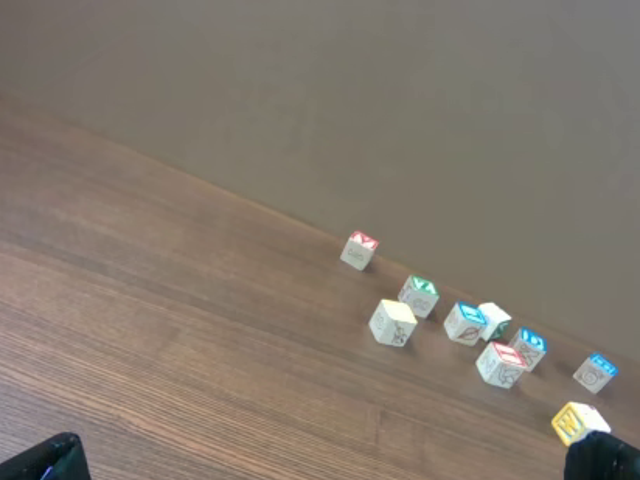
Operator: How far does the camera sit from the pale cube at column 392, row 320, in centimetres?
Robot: I'd estimate 45.9 centimetres.
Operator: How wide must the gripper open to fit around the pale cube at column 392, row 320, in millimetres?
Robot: It measures about 39 millimetres.
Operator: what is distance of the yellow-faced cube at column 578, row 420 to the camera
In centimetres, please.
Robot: Its depth is about 44.6 centimetres.
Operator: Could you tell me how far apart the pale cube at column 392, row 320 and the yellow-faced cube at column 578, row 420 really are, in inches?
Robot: roughly 7.4 inches
